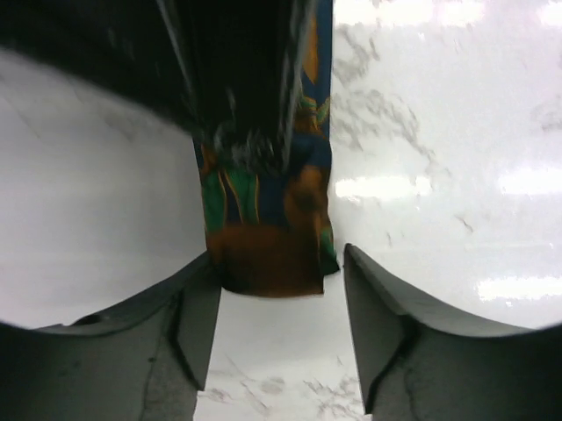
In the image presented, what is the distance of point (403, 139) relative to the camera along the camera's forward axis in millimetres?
141

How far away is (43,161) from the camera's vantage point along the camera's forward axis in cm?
13.3

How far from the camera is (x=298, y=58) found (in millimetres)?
69

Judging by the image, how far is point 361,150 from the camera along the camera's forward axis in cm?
14.1

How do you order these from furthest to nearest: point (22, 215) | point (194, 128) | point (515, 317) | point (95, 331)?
point (515, 317) → point (22, 215) → point (194, 128) → point (95, 331)

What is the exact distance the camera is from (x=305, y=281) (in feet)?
0.393

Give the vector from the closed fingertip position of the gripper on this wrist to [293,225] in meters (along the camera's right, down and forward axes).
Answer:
(0.004, -0.014, -0.037)

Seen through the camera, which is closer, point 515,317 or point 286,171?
point 286,171

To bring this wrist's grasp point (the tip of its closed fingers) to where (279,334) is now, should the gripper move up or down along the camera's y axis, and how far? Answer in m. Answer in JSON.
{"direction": "down", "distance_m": 0.043}

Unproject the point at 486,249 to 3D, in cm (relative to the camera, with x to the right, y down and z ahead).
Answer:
(9.6, 1.8, 16.4)

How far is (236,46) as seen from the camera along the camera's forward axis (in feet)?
0.228

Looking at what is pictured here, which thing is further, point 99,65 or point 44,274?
point 44,274

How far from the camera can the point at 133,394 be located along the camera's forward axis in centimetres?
6.6

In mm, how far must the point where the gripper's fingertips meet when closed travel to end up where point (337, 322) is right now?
52

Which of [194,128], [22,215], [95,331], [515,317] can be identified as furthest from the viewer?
[515,317]

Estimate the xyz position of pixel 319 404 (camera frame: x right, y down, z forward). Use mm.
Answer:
(19, 109, 193)

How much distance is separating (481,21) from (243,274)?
12.8 cm

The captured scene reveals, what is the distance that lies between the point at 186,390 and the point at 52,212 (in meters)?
0.096

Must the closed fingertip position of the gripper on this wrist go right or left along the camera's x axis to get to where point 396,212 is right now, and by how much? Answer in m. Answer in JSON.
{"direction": "right", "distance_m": 0.051}

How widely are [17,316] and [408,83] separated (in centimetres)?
19.9

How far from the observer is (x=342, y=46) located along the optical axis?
0.414 ft

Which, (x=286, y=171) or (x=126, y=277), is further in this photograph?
(x=126, y=277)

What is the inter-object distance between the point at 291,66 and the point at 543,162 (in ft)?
0.449

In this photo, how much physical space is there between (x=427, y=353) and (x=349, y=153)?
0.093 meters

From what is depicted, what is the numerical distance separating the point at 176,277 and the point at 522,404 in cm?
9.1

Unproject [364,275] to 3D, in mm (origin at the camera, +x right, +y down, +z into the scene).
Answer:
(25, 20, 109)

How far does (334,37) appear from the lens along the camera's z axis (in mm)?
125
